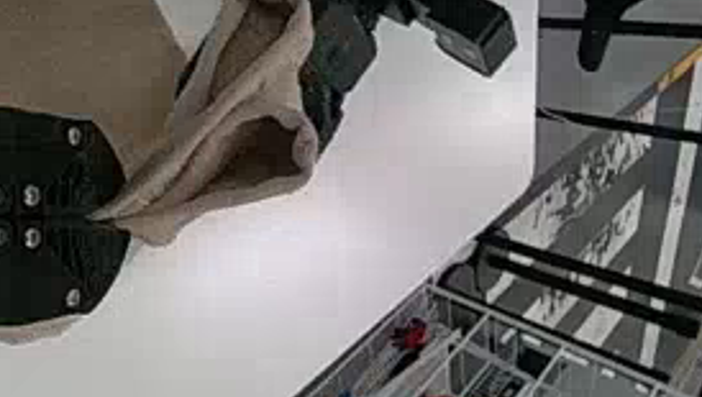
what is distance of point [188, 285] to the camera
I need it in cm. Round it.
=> About 45 cm
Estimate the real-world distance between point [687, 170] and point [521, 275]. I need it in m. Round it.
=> About 3.52 m
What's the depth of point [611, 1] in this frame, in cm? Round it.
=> About 199 cm
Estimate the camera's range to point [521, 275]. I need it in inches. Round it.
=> About 102 in
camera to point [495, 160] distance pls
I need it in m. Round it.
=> About 0.79 m
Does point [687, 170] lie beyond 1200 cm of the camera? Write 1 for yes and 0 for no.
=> 0
